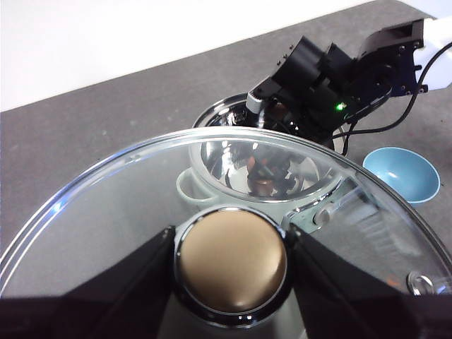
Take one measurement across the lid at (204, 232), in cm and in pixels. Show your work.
Real size ≈ 21.7 cm
Opposite edges: (18, 232), (434, 232)
Apparent size = 434 − 18 = 416 px
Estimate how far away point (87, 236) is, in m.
0.18
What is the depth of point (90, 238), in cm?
18.1
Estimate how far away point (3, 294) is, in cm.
15.7
